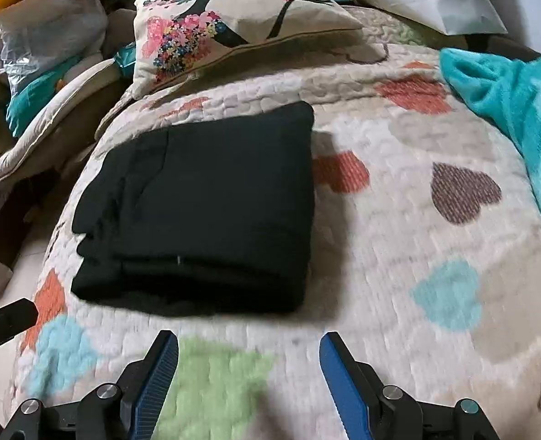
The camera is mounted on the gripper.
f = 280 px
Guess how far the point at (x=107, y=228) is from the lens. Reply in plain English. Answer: The point at (x=107, y=228) sits 18.3 cm from the camera.
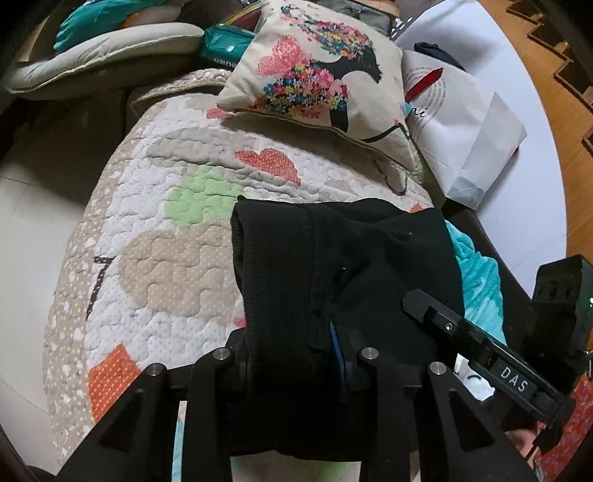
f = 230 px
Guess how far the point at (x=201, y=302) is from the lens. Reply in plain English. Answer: The point at (x=201, y=302) sits 18.4 cm from the camera.
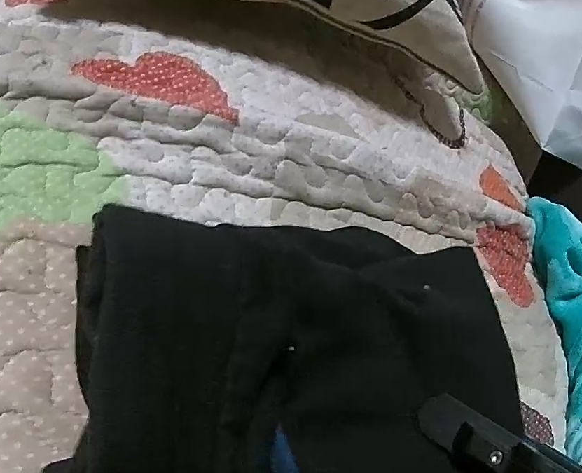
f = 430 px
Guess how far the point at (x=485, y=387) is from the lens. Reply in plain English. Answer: The point at (x=485, y=387) sits 16.3 cm from the camera.
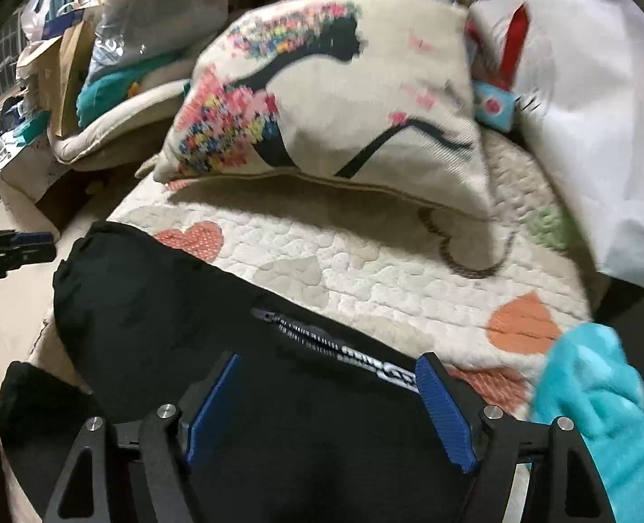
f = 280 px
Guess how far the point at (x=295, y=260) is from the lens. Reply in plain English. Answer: The point at (x=295, y=260) sits 26.8 cm from the camera.
